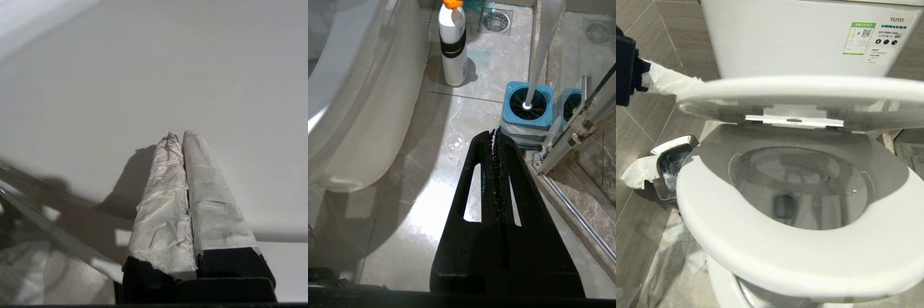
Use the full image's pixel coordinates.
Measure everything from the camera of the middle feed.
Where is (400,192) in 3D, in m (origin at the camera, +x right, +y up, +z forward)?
(-0.152, -0.093, 0.678)

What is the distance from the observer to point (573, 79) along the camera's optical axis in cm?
48.5

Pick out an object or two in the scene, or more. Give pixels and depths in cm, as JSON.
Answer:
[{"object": "floor", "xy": [429, 141], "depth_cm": 72.4}, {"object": "white bottle", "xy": [452, 47], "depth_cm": 63.1}, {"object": "toilet brush", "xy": [529, 92], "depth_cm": 55.8}]

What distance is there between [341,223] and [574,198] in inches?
21.48

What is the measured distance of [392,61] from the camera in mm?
507

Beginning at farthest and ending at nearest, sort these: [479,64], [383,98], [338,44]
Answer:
[479,64] > [383,98] > [338,44]

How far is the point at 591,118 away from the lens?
1.260 ft

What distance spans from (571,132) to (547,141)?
0.150 metres

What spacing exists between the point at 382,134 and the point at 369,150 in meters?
0.045

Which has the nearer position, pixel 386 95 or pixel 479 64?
pixel 386 95

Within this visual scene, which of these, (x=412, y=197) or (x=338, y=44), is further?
(x=412, y=197)

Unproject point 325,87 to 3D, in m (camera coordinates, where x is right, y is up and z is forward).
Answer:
(-0.166, 0.081, 0.338)

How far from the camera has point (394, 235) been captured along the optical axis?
0.642m

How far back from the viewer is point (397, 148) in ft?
2.277

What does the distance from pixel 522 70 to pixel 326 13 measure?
524 millimetres

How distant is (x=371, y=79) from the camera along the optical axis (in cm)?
41.3

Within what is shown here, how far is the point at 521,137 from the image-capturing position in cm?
62.8

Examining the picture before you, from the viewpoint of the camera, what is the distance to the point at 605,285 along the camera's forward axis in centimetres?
59.6
